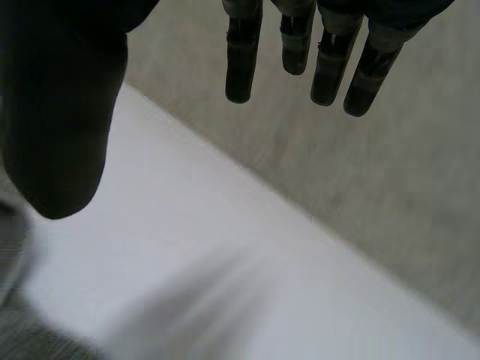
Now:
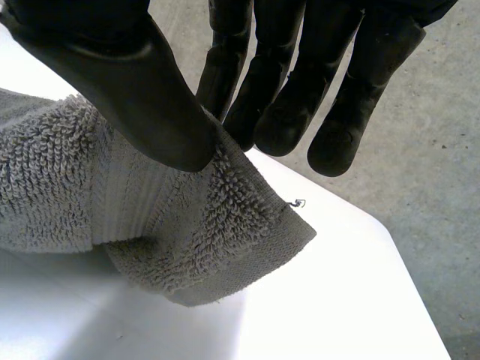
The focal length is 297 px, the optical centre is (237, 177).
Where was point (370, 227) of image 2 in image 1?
out of view
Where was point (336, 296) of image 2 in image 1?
out of view
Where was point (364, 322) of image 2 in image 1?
out of view
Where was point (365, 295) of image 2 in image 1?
out of view
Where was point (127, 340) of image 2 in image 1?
out of view
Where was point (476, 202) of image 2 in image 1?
out of view
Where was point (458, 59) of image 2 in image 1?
out of view
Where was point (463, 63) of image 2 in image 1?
out of view
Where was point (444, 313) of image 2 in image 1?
out of view
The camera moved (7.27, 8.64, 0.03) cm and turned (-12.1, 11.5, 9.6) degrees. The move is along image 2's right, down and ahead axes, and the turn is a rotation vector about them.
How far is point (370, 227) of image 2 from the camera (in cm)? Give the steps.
Same point in image 1: out of view, so can't triangulate
Depth ≈ 62.8 cm
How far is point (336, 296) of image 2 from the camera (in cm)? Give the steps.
Same point in image 1: out of view, so can't triangulate
Depth ≈ 36.1 cm
